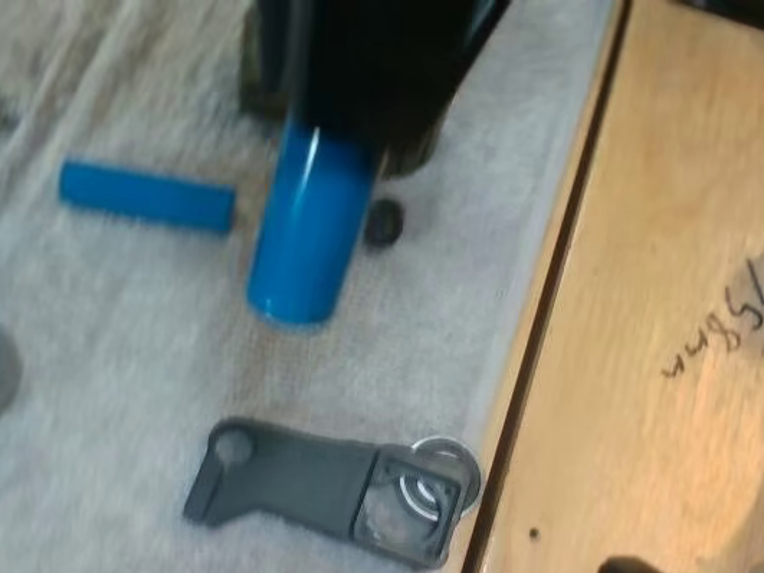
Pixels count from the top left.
**Need the blue block at (88, 186)'s length. [cm] No need to be exact. Leave out the unit.**
7

**Distance from the blue block at (88, 186) to the blue cylinder at (325, 173), in cm? No need to be exact. Leave out the unit.**
21

**Nearer to camera: the blue cylinder, or the blue block at (88, 186)?**
blue cylinder

